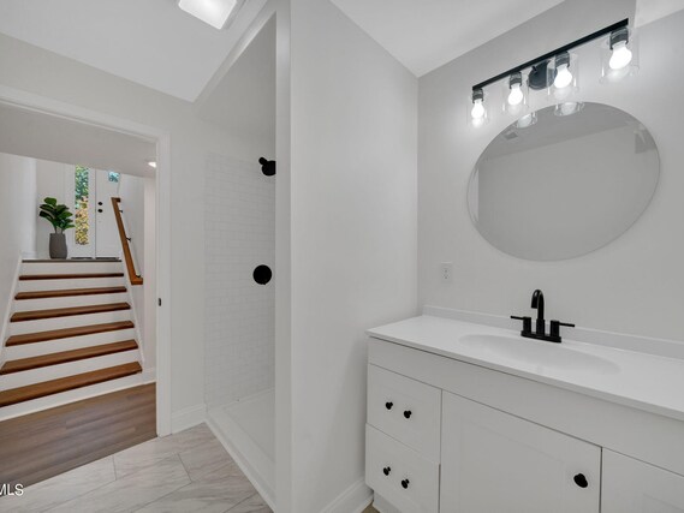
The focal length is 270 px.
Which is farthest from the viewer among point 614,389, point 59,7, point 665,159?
point 59,7

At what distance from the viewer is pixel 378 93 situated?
5.14 feet

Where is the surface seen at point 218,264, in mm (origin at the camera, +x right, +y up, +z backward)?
(-1025, -71, -2287)

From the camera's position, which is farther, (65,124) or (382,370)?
(65,124)

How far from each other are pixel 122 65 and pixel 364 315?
83.7 inches

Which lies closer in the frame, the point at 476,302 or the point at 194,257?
the point at 476,302

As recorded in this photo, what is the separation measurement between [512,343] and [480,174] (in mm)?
906

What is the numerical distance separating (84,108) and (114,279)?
9.39ft

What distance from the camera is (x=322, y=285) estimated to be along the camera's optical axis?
1.28 meters

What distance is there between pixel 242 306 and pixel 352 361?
4.57 ft

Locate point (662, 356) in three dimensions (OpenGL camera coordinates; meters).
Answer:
(1.24, -0.39, -1.05)

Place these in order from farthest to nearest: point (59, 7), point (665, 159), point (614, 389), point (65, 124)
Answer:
point (65, 124), point (59, 7), point (665, 159), point (614, 389)

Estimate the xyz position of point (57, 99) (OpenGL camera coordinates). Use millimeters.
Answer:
(-1635, 903, -1596)

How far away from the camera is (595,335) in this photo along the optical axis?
46.8 inches

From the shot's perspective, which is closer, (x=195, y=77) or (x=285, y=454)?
(x=285, y=454)

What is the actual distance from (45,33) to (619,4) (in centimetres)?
274

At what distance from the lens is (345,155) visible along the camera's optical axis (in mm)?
1375

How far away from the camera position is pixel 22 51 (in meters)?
1.50

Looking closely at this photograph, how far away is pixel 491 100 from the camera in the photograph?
1.52 m

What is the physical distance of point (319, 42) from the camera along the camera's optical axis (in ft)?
4.09

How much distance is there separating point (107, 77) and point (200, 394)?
2.28 metres

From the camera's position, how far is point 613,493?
0.74 meters

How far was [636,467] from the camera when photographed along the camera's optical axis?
28.0 inches
